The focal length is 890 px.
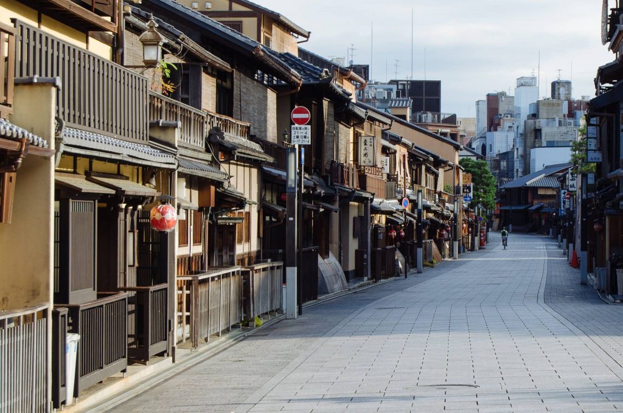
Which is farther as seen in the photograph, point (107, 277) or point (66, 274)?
point (107, 277)

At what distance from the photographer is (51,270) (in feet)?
34.2

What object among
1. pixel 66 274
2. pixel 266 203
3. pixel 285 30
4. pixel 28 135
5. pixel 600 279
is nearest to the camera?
pixel 28 135

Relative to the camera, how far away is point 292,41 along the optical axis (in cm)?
4534

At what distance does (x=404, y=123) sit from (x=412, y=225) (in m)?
17.1

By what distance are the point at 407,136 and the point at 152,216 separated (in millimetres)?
63488

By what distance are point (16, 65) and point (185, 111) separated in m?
8.22

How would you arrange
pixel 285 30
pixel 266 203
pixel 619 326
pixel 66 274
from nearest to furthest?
pixel 66 274 → pixel 619 326 → pixel 266 203 → pixel 285 30

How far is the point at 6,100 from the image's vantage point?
10.2 m

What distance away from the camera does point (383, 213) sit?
152ft

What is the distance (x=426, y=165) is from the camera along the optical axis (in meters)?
66.4

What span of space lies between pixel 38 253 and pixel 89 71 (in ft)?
11.8

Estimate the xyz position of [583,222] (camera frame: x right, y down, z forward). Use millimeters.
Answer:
(10809, 654, 35281)

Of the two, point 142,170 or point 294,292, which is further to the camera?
point 294,292

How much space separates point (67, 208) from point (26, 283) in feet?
4.37

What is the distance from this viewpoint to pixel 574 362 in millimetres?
14141

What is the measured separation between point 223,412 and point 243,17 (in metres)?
30.7

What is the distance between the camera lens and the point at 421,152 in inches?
2414

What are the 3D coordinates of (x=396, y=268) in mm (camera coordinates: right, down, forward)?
(4414, 3204, 45781)

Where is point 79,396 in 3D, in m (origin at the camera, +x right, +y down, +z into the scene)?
(-2.96, 2.43, 11.30)

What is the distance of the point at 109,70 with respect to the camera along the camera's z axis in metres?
13.7

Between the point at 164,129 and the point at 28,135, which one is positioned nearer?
the point at 28,135

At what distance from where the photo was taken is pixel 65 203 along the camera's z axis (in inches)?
450
